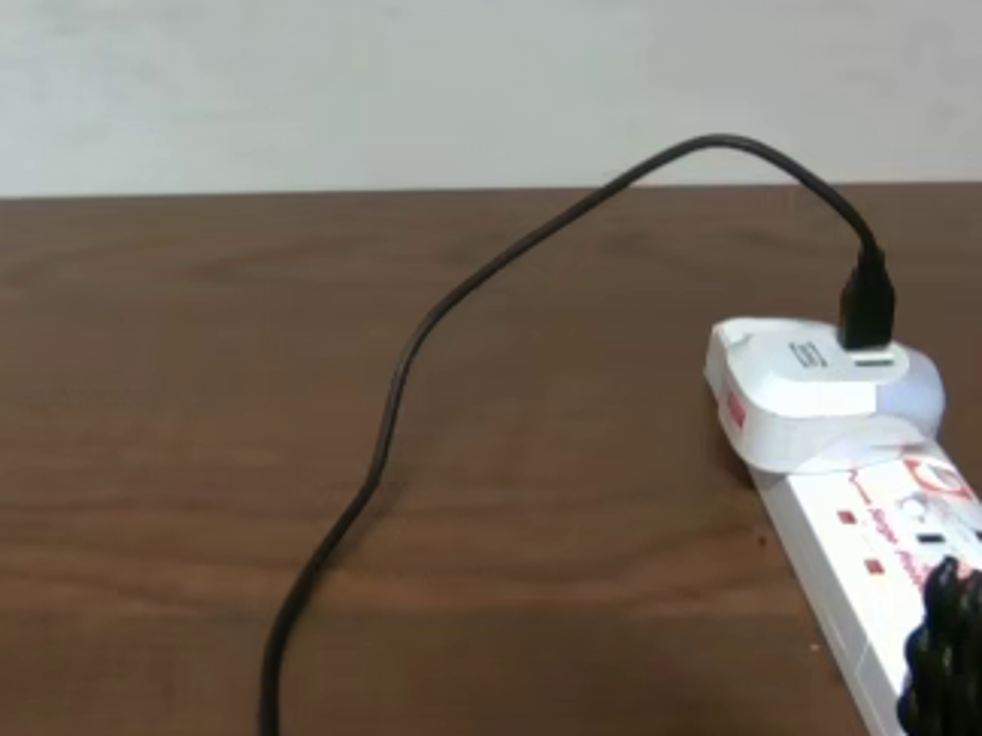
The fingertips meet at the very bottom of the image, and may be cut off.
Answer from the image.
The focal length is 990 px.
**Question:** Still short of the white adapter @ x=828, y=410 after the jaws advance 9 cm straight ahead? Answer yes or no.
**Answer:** yes

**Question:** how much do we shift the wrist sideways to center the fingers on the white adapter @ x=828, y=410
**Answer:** 14.0 cm to the right

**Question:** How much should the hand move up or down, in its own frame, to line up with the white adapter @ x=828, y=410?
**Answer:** 8.3 cm down

